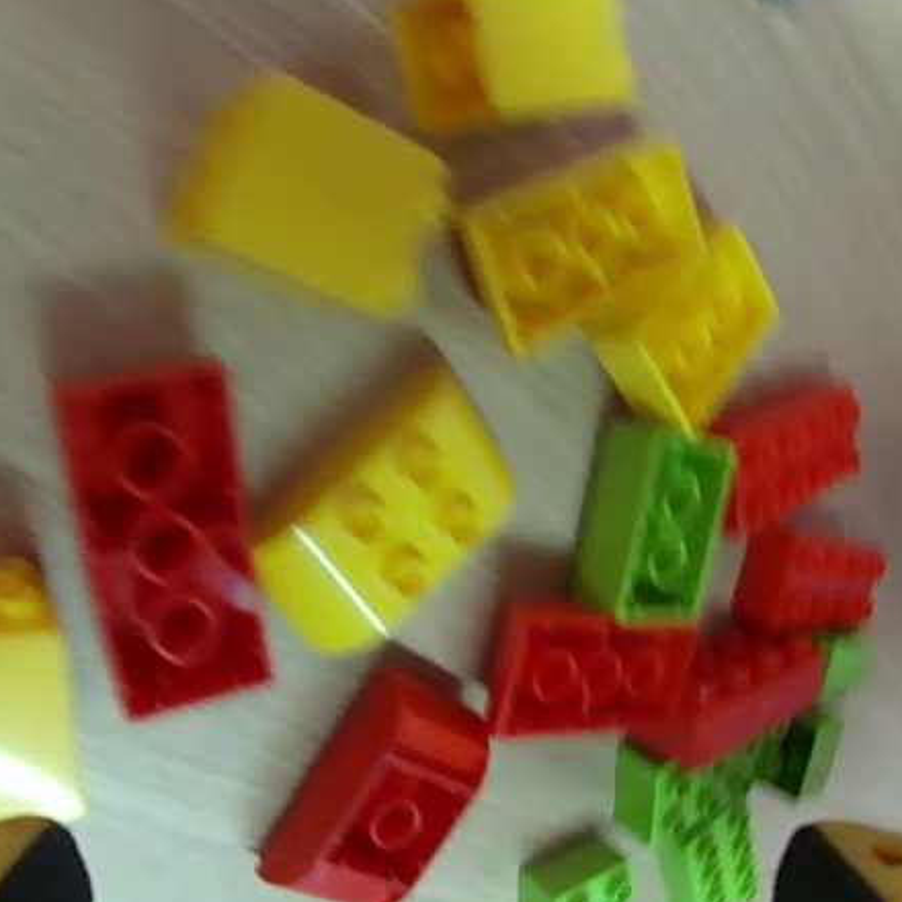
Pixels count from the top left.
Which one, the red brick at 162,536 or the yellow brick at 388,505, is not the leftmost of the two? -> the yellow brick
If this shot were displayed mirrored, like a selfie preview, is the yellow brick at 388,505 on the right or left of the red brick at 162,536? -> left
